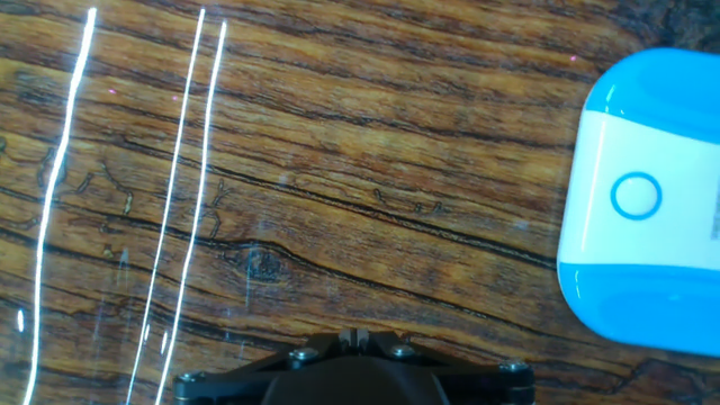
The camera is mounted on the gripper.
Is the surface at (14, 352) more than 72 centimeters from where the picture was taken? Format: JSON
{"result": false}
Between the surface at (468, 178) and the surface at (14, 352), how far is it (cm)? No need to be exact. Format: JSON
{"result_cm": 30}
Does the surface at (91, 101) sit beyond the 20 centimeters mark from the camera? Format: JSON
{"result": true}
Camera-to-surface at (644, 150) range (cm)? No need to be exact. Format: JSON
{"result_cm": 28}
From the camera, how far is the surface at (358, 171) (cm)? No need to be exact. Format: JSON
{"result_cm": 31}
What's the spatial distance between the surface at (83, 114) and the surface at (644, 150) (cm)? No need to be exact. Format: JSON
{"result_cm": 32}
